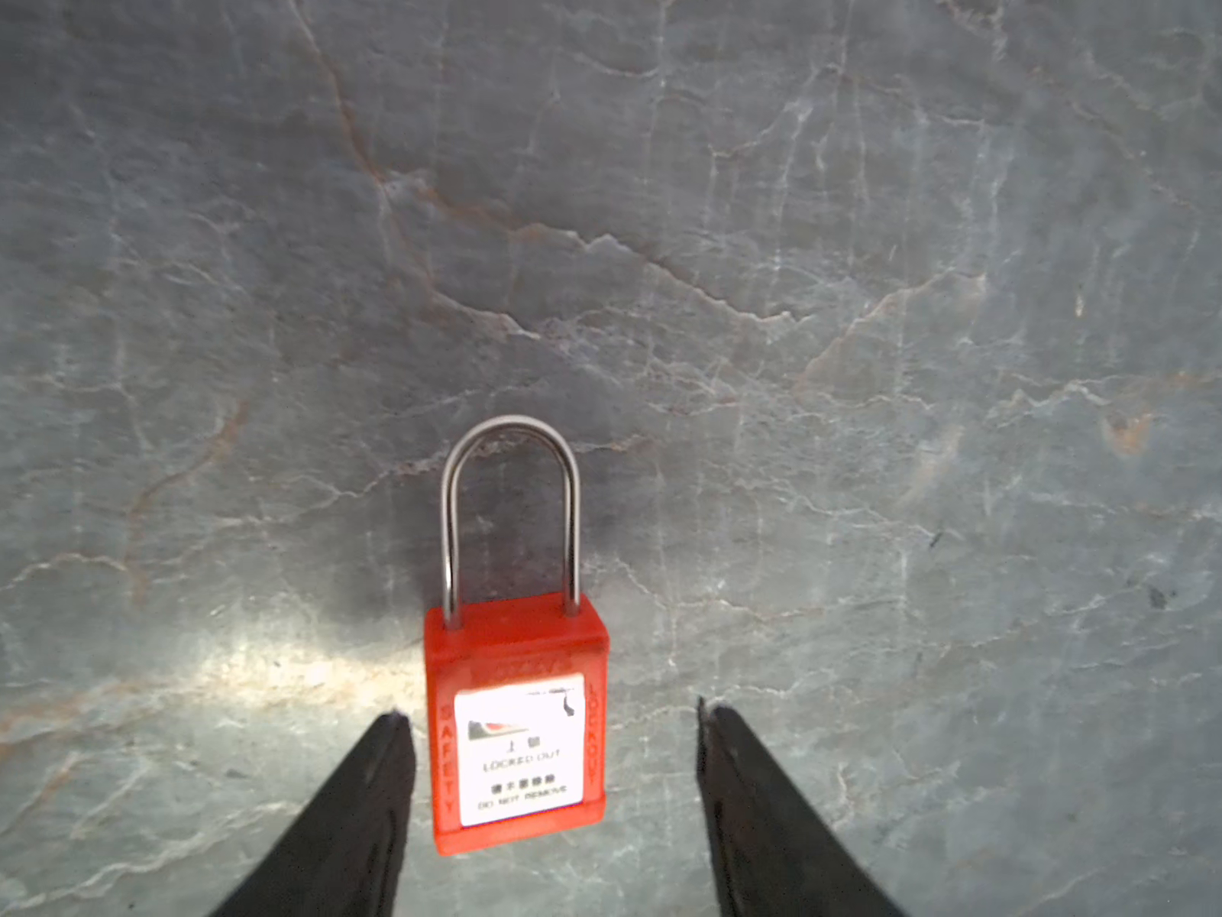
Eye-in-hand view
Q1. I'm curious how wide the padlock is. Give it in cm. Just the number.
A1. 4

